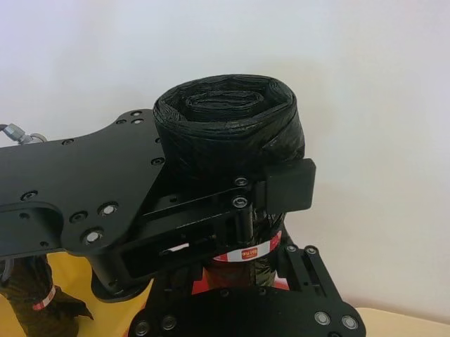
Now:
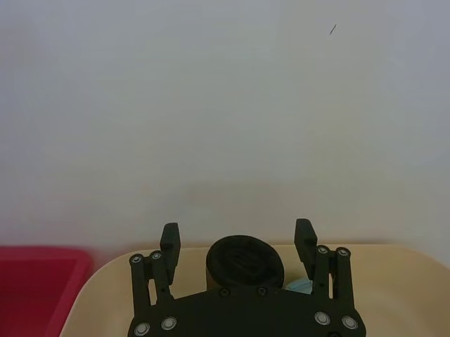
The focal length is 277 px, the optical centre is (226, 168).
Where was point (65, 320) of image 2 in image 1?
out of view
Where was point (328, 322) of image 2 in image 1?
on the gripper
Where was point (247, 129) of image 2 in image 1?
out of view
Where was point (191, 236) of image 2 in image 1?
[417, 307]
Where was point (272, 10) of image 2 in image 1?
out of view
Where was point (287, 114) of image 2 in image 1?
out of view
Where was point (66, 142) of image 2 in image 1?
[331, 204]
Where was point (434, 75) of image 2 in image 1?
out of view
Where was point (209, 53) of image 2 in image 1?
out of view
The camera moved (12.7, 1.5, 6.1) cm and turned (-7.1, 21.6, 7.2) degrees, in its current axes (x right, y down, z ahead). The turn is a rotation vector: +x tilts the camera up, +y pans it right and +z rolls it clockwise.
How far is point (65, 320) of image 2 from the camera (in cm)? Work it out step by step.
In image 1: out of view, so can't triangulate
Depth ~ 22.1 cm
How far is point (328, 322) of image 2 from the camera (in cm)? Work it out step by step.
In image 1: it moves with the camera, so can't triangulate
Depth ~ 9.7 cm
